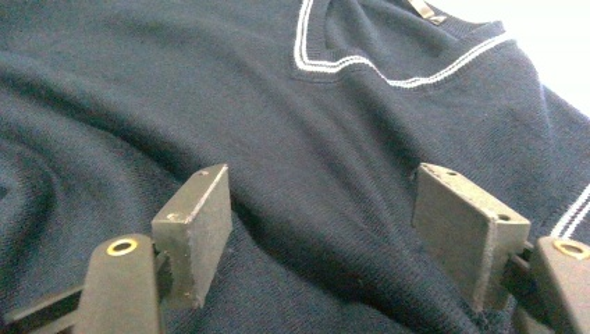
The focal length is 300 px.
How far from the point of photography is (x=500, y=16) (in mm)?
276

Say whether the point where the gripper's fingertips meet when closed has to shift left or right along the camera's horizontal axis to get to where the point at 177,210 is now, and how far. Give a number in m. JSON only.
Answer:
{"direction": "left", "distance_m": 0.038}

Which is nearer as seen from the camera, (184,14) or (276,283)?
(276,283)

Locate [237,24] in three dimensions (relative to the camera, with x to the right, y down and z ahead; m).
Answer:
(-0.048, -0.123, 0.258)

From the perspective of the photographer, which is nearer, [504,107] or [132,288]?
[132,288]

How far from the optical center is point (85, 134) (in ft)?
0.628

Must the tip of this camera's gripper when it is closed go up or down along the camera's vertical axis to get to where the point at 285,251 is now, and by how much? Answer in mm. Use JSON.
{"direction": "down", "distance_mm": 34}

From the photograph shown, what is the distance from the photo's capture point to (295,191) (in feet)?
0.570

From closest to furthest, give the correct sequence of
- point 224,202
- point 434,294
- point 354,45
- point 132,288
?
point 132,288 < point 224,202 < point 434,294 < point 354,45

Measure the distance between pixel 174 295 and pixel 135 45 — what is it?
231 millimetres

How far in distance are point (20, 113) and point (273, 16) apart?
20.2 centimetres

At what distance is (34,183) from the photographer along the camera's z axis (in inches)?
6.71

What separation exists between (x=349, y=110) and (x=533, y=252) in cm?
14.6

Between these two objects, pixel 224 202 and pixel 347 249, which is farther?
pixel 347 249

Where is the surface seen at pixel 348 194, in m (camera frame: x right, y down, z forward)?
(0.032, 0.015, 0.174)

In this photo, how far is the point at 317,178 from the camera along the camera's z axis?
17.9 cm

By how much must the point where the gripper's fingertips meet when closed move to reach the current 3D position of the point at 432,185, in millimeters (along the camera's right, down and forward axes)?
(34, -3, -19)

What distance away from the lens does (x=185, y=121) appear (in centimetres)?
20.0

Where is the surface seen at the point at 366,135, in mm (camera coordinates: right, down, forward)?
(45, -20, 188)

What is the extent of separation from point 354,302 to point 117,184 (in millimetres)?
145

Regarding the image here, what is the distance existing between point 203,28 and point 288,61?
8.3 centimetres

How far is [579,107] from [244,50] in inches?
9.80

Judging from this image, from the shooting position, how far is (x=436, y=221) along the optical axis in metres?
0.091

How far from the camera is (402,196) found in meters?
0.173

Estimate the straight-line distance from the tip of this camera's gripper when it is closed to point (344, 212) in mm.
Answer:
60

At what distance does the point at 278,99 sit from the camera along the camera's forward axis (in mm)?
212

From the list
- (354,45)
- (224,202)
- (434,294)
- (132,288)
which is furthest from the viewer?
(354,45)
